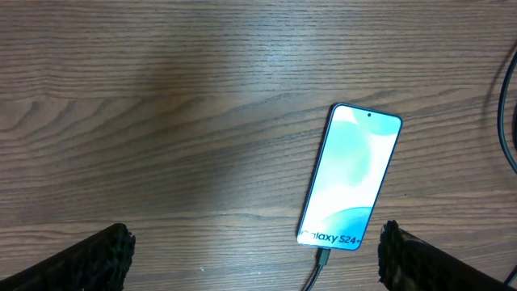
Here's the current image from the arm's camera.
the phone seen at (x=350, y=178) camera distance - 27.4 centimetres.
